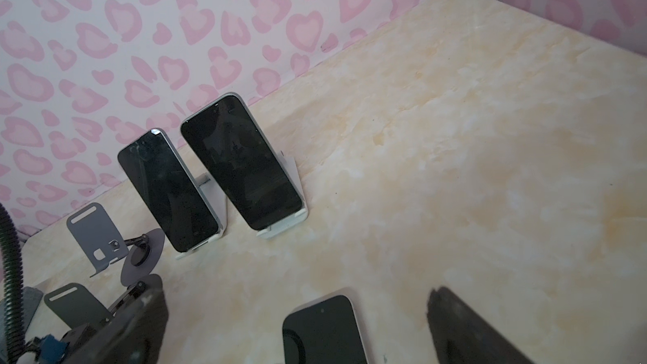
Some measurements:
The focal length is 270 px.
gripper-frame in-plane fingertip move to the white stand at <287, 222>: left 1 cm and down 13 cm
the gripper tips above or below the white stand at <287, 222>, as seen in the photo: below
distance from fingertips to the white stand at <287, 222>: 23 cm
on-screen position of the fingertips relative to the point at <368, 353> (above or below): above
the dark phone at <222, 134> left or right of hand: left
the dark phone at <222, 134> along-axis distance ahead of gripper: 19 cm
